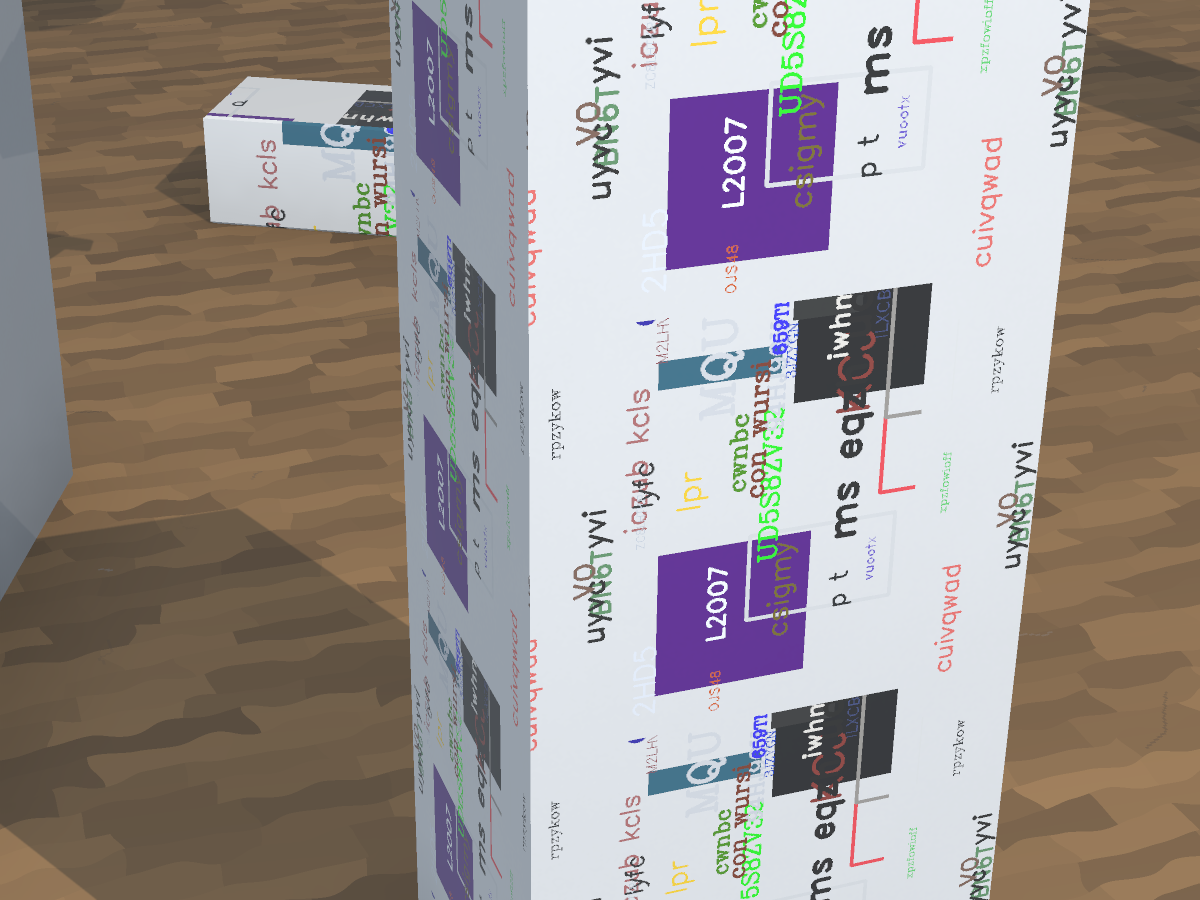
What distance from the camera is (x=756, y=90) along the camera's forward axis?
10.46 inches

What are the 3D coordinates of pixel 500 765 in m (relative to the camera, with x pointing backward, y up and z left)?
(-0.314, -0.045, 0.014)

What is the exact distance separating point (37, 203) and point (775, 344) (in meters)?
0.291

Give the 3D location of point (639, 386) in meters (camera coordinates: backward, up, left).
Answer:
(-0.278, 0.008, -0.005)

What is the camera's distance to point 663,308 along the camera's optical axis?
275mm

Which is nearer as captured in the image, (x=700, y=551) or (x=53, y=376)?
(x=700, y=551)

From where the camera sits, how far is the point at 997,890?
416 millimetres

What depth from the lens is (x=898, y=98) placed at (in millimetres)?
273

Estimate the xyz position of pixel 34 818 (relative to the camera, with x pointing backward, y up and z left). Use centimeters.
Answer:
(-43.3, -7.2, 11.0)

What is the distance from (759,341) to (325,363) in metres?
0.357

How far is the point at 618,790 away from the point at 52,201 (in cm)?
48.8

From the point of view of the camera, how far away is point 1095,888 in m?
0.417

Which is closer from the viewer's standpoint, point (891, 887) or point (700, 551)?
point (700, 551)

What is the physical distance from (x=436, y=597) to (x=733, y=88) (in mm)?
106

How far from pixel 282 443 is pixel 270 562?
6.3 cm

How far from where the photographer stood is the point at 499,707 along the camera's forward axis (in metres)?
0.310

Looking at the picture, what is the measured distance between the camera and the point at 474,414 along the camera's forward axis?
11.80 inches

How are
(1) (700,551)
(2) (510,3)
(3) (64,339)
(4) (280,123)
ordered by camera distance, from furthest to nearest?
(4) (280,123) → (3) (64,339) → (1) (700,551) → (2) (510,3)

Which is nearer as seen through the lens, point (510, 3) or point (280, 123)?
point (510, 3)

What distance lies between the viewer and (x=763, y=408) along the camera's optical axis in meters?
0.286

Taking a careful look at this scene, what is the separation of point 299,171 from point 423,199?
40.7 centimetres

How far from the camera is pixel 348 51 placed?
894 millimetres

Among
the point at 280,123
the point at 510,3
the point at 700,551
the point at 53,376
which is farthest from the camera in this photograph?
the point at 280,123
